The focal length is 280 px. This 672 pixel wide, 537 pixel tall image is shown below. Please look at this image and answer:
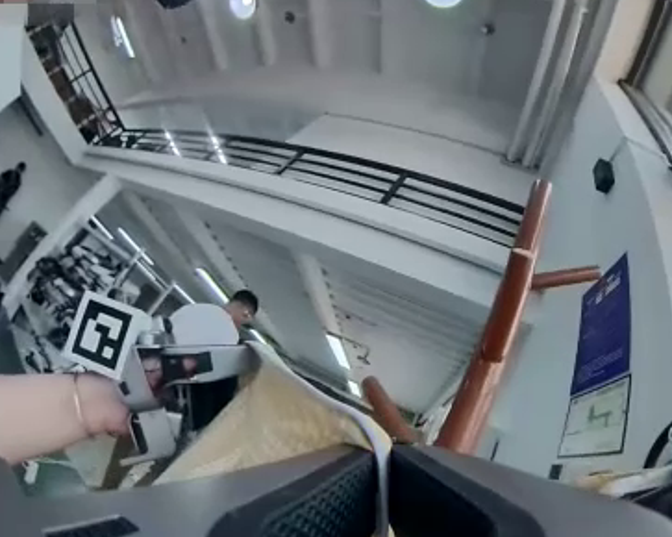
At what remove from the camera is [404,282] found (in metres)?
1.892

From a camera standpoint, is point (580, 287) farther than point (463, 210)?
No

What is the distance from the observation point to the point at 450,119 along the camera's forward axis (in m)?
3.401

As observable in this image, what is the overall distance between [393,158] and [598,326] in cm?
295.1

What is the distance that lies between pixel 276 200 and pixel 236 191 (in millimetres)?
527

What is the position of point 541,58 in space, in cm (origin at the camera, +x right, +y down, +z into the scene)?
(185.6, -213.1, 193.8)

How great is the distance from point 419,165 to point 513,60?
70.95 inches

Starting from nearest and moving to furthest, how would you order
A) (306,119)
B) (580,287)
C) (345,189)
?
1. (580,287)
2. (345,189)
3. (306,119)

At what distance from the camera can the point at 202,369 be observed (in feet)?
0.833

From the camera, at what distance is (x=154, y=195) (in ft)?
11.120

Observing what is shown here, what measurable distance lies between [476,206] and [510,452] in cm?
216.0

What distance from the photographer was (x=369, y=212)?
6.983 ft

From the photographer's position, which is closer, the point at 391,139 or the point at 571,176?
the point at 571,176

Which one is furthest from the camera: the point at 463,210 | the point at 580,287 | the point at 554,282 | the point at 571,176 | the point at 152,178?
the point at 152,178

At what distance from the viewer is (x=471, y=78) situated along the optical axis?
120.48 inches

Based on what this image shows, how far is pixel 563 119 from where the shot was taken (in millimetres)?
2154

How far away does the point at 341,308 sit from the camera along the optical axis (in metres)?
3.536

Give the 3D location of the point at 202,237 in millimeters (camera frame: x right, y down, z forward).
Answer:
(-1912, -454, 3951)

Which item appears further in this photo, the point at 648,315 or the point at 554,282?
the point at 648,315

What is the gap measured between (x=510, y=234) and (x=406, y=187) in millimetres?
1110

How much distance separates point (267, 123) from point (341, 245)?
338.5 cm

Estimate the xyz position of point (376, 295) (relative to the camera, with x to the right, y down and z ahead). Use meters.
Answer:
(0.422, 0.280, 2.883)

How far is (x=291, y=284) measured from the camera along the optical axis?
3834 millimetres
